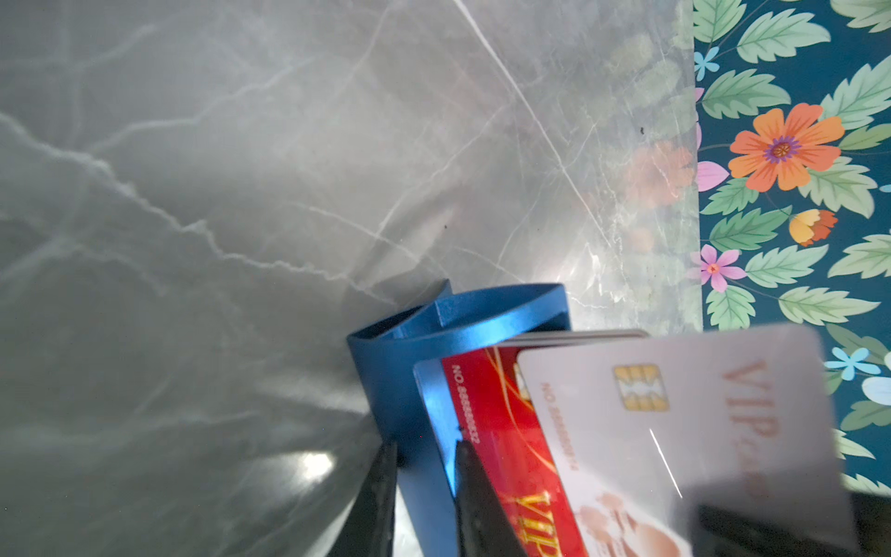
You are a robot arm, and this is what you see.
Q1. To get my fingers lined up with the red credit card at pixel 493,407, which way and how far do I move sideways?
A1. From here, 0.019 m to the right.

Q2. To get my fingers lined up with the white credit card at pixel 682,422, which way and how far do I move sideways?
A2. From here, 0.054 m to the right.

